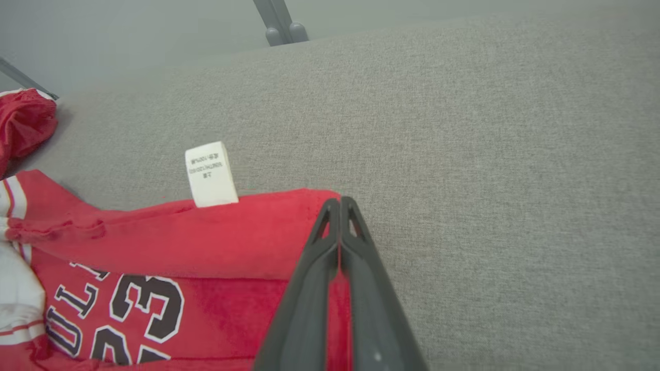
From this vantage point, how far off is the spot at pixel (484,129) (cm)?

19.7 centimeters

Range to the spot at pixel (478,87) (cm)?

22.1 centimeters

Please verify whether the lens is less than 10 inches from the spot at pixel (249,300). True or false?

true

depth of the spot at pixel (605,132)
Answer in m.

0.174 meters

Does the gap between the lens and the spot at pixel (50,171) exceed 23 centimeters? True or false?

true

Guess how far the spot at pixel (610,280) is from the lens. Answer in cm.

13.3 centimeters

